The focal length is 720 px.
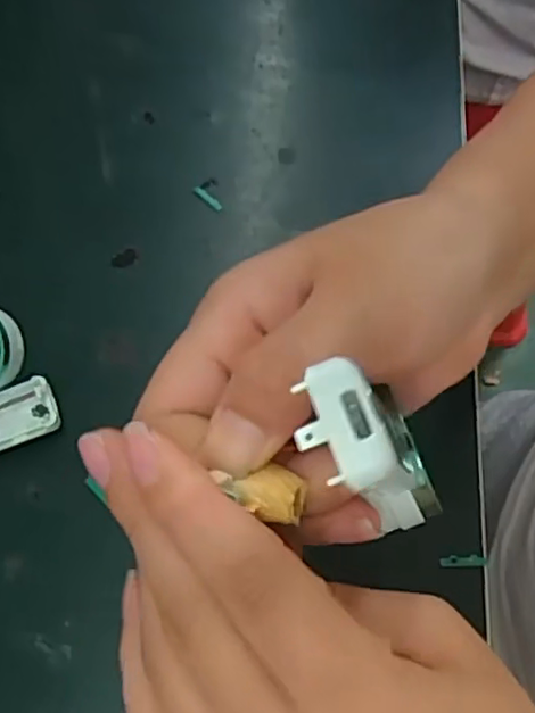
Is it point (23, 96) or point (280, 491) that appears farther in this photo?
point (23, 96)

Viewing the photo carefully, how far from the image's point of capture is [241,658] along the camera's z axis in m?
0.140

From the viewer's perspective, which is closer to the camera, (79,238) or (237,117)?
(79,238)

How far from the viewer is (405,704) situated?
0.131 m

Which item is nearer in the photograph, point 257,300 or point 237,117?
point 257,300

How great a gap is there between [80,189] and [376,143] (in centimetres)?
15.4

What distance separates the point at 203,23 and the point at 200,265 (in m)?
0.166

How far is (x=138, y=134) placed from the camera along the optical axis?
1.270ft

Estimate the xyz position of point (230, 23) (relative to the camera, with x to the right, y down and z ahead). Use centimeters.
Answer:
(-2.0, -18.9, 42.8)

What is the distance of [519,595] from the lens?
35.8 cm

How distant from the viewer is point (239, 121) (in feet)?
1.290

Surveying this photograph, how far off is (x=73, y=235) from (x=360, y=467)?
0.882 feet

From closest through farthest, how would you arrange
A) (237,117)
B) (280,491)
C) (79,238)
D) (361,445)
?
(361,445)
(280,491)
(79,238)
(237,117)

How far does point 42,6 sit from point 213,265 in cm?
19.8

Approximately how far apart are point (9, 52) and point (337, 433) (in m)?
0.372

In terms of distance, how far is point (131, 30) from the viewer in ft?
1.409

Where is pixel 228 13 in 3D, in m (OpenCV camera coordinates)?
(-0.021, -0.196, 0.431)

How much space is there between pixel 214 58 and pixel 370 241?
0.276m

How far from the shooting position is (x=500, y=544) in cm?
38.2

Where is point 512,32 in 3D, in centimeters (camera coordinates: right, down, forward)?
(22.9, -29.9, 67.8)

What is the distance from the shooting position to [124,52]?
0.423 metres

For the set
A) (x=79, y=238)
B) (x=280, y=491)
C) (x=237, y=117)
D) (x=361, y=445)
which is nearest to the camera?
(x=361, y=445)

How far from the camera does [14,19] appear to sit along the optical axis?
43.2cm
